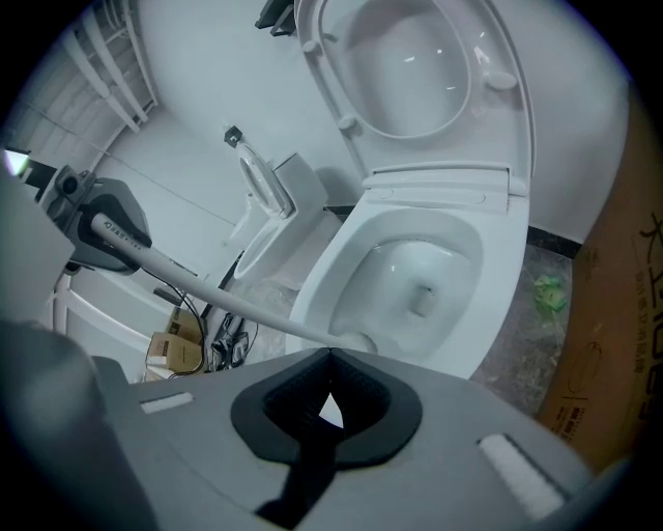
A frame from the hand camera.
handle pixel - <208, 296>
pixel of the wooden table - wooden table not found
